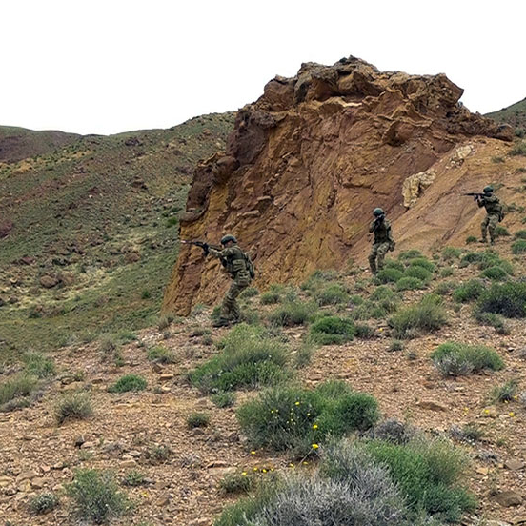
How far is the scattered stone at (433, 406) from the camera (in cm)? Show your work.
Edge pixels: (418, 403), (448, 408)
Actual span ≈ 34.3 cm
Apparent span = √((448 - 418)² + (408 - 403)²) = 30 px
Focal length ≈ 610 px
Distance from the camera = focal length × actual span / apparent span = 610 × 34.3 / 30 = 697.4 cm
